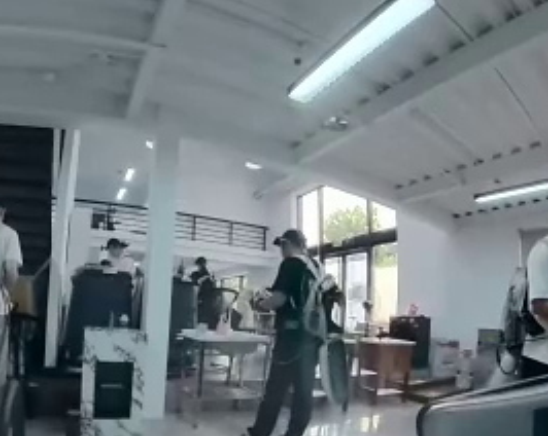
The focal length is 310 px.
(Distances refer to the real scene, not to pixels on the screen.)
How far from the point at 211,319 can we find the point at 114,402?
7.389 ft

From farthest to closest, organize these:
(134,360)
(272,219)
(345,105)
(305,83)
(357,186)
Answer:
(272,219) → (357,186) → (345,105) → (305,83) → (134,360)

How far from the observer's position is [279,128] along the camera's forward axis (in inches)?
208.28

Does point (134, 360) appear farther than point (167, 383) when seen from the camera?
No

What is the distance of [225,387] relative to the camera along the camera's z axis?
3.932m

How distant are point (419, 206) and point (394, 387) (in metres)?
4.163

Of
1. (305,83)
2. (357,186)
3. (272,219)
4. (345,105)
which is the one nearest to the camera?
(305,83)

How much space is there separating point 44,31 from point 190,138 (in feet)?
8.167

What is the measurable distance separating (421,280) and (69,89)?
31.110 ft

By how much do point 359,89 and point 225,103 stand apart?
1.809 metres

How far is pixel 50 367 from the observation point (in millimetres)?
2867

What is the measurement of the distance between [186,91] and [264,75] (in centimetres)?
104.6

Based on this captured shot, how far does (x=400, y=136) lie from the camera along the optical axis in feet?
17.934

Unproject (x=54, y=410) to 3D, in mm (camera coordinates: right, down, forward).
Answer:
(-2452, 2218, 2519)

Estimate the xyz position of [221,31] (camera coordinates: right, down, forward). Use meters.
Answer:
(-0.436, -2.026, 3.298)

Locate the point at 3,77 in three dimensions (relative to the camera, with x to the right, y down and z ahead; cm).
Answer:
(-312.1, -204.4, 292.9)

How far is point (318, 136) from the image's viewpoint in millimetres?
5412

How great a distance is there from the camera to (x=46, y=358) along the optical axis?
9.344 feet

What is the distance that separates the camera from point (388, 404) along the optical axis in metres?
5.165

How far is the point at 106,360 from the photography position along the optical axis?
2520 millimetres

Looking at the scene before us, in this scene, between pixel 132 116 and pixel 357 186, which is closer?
pixel 132 116

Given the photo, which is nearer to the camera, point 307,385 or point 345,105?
point 307,385

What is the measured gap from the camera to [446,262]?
8819mm
